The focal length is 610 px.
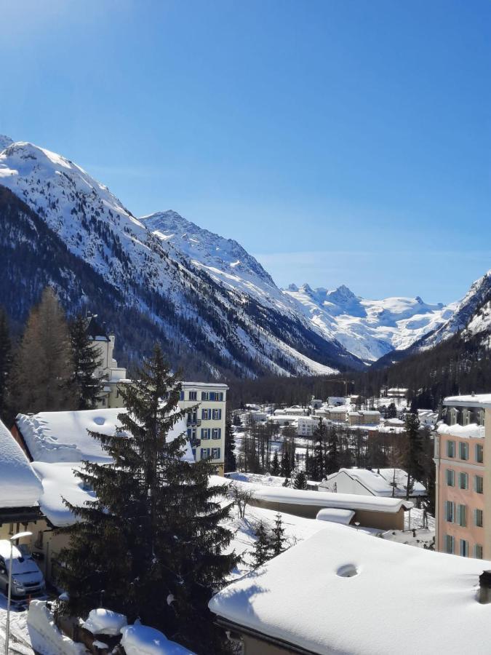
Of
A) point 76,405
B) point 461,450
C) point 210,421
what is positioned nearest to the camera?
point 461,450

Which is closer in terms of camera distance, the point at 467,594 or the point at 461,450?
the point at 467,594

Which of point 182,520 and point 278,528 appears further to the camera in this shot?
point 278,528

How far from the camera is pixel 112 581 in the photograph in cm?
1700

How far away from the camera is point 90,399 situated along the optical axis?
188ft

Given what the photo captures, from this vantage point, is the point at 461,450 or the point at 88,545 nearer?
the point at 88,545

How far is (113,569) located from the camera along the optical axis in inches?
674

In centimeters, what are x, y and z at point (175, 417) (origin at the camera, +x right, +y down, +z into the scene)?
(-220, 284, 1917)

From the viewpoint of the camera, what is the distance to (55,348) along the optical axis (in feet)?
175

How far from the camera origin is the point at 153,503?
1848 cm

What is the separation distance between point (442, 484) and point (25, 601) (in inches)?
1011

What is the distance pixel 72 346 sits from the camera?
58.2 meters

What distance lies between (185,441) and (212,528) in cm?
283

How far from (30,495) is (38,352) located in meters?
31.2

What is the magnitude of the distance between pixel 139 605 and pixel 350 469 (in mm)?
55477

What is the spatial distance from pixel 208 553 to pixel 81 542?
3741 millimetres

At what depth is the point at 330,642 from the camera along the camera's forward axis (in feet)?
34.0

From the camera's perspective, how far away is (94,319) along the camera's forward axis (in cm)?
7544

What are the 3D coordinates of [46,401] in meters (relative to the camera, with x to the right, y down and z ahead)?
(-16.71, 6.21, 51.09)

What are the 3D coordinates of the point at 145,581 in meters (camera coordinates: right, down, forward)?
(-2.74, 6.98, 16.72)

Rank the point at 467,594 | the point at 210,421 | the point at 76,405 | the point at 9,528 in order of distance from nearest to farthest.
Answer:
1. the point at 467,594
2. the point at 9,528
3. the point at 76,405
4. the point at 210,421

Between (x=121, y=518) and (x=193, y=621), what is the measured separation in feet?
11.7

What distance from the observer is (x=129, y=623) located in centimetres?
1650
